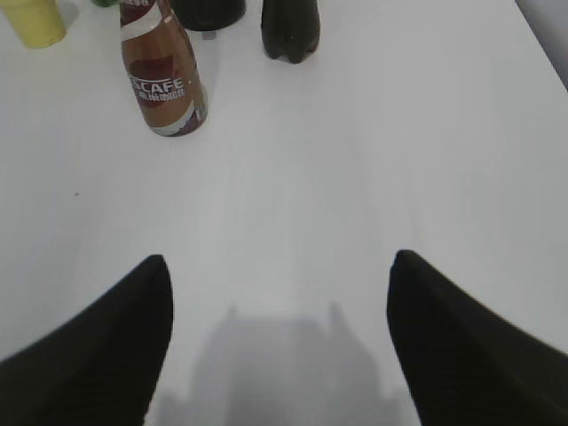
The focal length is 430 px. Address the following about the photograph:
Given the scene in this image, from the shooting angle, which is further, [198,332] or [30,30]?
[30,30]

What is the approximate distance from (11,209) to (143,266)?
27.6 cm

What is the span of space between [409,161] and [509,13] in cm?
23.5

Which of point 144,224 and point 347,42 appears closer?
point 144,224

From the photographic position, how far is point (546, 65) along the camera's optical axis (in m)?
0.397

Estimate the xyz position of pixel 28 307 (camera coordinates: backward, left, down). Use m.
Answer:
(-0.279, 0.163, 0.070)

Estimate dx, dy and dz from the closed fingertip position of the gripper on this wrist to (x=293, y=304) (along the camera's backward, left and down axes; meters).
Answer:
(-0.150, -0.006, 0.042)

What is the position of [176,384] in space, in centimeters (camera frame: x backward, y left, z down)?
(-24.7, 6.2, 10.6)

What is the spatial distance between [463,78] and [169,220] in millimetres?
283

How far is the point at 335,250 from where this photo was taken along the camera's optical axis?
0.293 metres

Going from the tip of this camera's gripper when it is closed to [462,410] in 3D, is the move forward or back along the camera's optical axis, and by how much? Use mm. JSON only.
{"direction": "back", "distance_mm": 43}

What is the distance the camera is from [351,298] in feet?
0.893

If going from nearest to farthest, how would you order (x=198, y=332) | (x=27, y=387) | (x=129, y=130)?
1. (x=27, y=387)
2. (x=198, y=332)
3. (x=129, y=130)

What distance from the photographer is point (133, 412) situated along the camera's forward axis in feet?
0.310

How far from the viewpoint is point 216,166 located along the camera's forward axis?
34.4 cm

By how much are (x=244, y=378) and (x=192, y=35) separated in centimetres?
35.1

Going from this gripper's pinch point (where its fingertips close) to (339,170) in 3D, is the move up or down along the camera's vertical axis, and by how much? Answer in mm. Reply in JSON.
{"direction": "up", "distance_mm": 46}

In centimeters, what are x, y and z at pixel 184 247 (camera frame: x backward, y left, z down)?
(-30.1, 7.0, 3.5)

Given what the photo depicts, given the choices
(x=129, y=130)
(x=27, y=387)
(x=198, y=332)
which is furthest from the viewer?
(x=129, y=130)

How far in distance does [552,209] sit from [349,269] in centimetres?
15.1

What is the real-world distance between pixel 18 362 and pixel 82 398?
0.041 ft

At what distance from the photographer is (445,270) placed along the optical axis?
282 mm

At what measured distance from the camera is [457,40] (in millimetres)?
426

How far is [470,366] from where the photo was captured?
7.4 cm

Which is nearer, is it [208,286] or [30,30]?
[208,286]

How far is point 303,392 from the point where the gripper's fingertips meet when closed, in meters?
0.146

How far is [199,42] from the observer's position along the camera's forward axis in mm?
447
